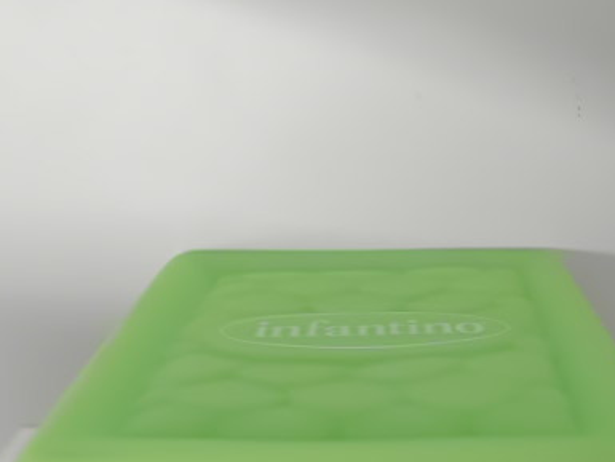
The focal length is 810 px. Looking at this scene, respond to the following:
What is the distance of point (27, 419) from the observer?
0.124 m

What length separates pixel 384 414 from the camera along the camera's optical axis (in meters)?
0.078

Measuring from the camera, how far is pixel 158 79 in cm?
10.8

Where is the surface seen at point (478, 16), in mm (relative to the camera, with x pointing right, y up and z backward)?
(22, 27, -103)

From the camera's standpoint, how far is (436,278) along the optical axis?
10.6cm

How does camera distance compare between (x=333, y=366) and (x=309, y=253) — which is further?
(x=309, y=253)

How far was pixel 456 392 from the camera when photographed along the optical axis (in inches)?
3.18

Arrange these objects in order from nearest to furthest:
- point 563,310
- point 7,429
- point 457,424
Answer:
point 457,424, point 563,310, point 7,429

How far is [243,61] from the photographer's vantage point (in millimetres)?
107

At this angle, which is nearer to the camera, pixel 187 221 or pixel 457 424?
pixel 457 424

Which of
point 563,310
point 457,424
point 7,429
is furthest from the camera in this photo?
point 7,429

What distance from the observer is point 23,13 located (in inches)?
4.23

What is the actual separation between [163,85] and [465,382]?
56 millimetres

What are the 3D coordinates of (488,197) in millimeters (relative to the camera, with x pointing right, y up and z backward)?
(25, 5, -109)

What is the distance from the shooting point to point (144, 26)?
0.350ft

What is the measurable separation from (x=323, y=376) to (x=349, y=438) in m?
0.011

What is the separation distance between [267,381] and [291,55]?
44mm

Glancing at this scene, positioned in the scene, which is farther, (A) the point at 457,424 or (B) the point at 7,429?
(B) the point at 7,429

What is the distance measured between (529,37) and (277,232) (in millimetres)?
43

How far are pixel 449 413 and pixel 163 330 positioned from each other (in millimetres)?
36

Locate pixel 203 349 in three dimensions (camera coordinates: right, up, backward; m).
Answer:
(-0.012, -0.013, -0.092)

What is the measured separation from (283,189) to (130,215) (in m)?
0.021

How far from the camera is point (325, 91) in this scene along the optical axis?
107 mm
